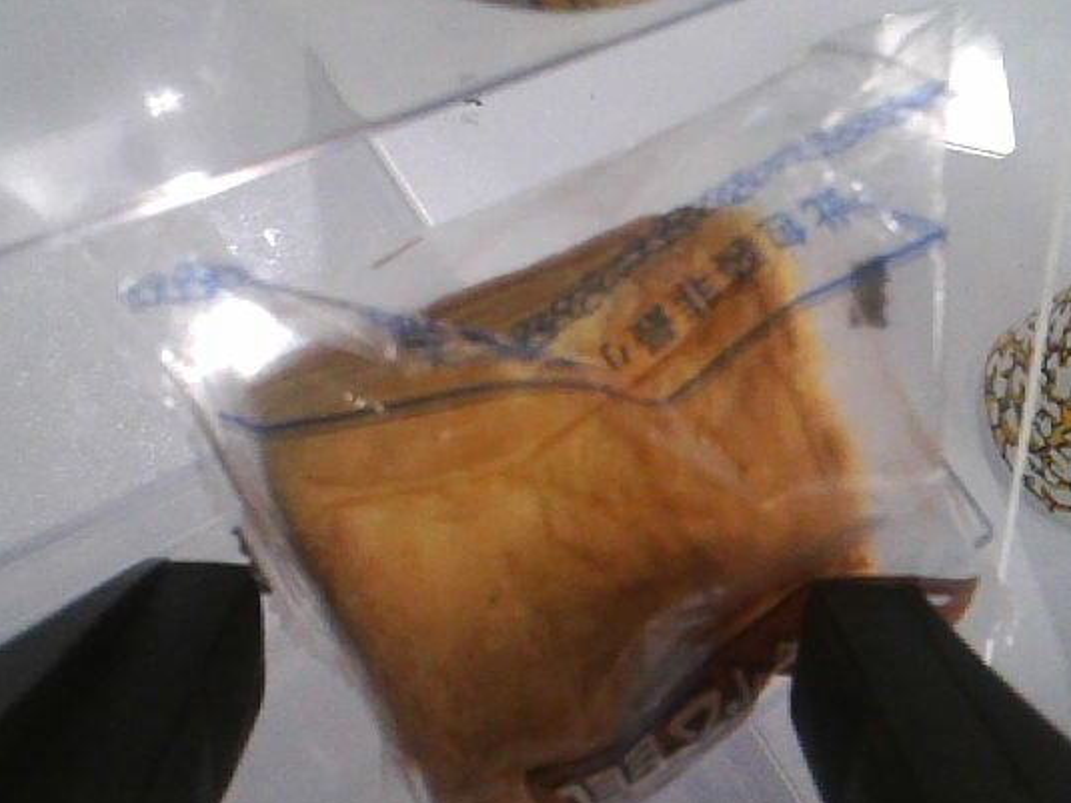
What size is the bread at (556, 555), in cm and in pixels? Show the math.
Actual span ≈ 6.3 cm
Endpoints: (347, 639), (847, 440)
Span in pixels = √((847 - 347)² + (639 - 440)²) = 538 px
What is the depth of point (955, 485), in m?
0.34
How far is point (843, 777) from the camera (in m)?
0.09
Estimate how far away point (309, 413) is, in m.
0.11
